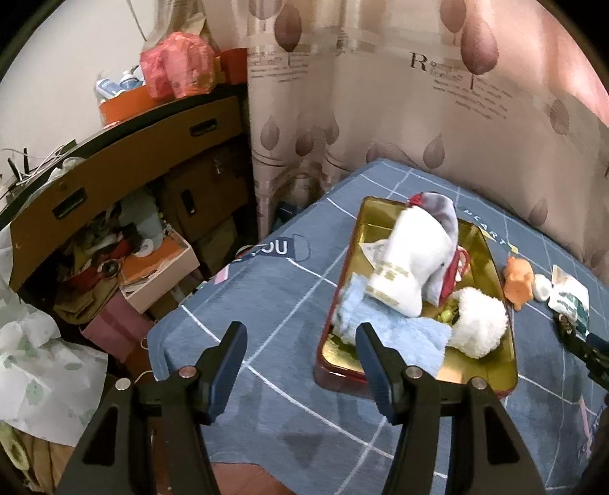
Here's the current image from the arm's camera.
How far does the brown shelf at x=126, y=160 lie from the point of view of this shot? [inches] ~15.7 inches
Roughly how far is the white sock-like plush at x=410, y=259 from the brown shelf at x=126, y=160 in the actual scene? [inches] ~23.5 inches
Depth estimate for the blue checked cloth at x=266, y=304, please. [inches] ~9.1 inches
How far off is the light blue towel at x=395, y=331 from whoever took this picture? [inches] ~6.7 inches
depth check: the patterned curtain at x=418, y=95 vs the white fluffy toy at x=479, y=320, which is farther the patterned curtain
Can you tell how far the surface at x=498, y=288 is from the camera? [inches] ~7.1 inches
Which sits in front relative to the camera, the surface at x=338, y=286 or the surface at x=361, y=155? the surface at x=338, y=286
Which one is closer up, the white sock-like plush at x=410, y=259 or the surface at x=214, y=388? the surface at x=214, y=388
